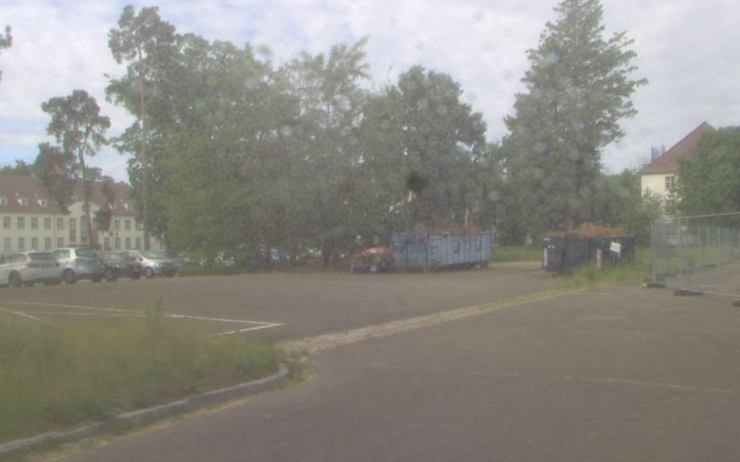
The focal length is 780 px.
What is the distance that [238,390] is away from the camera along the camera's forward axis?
325 inches

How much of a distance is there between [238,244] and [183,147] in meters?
5.92

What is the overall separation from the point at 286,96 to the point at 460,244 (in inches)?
408

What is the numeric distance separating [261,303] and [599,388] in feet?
37.8

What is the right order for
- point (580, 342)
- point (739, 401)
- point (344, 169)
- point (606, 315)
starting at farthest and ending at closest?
point (344, 169), point (606, 315), point (580, 342), point (739, 401)

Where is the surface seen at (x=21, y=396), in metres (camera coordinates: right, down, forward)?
(-3.03, 1.39, 6.71)

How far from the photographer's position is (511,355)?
10537 millimetres

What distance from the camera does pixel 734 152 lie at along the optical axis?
73.0 m

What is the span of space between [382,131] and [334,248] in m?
5.57

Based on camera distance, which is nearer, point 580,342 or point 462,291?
point 580,342

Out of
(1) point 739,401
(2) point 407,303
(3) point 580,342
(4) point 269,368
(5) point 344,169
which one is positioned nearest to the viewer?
(1) point 739,401

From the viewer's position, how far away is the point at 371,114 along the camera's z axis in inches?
1305

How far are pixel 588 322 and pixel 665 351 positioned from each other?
4.08 meters

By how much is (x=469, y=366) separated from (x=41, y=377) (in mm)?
4942

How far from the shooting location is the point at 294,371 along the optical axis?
31.5 ft

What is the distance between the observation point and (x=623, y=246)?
114 feet

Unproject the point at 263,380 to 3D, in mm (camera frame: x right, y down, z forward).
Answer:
(-1209, 1630, 8825)

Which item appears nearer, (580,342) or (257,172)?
(580,342)

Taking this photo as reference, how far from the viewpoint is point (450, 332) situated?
1338 cm

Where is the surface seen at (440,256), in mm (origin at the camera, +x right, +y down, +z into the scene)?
(3119, 1090, 34733)

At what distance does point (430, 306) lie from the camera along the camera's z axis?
1869 centimetres

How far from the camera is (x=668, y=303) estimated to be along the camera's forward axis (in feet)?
61.2

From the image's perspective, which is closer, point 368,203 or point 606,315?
point 606,315
